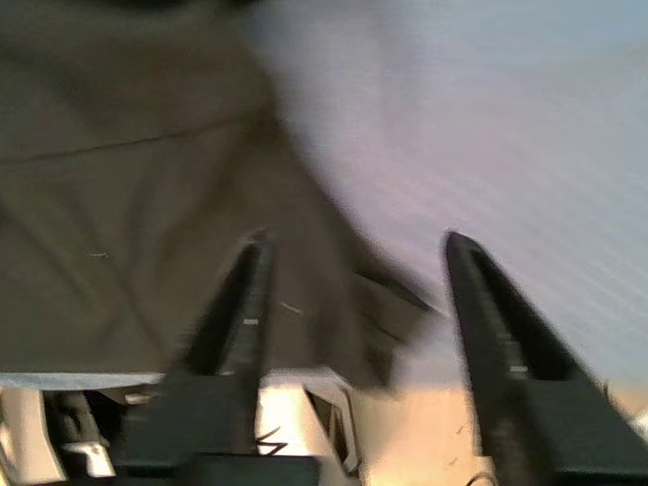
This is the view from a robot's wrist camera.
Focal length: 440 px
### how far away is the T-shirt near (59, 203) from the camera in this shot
17.2 cm

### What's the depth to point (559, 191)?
17.3 cm

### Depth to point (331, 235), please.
18.5 cm

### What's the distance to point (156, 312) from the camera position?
18.2 cm

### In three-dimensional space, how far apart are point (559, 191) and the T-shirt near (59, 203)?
19.8 cm

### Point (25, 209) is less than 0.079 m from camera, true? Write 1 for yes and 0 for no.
0

